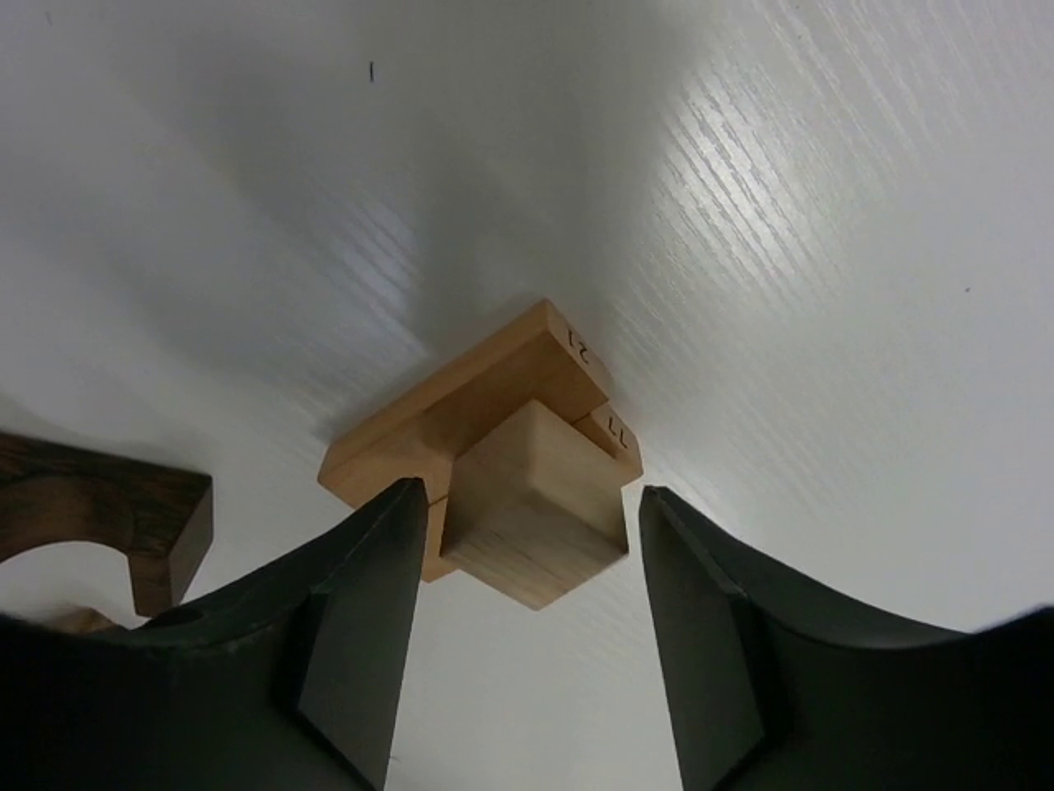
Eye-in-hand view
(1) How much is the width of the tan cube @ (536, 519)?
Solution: Best guess: 4.3 centimetres.
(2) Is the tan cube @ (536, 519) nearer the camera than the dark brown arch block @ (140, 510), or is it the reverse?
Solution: I'd say the tan cube.
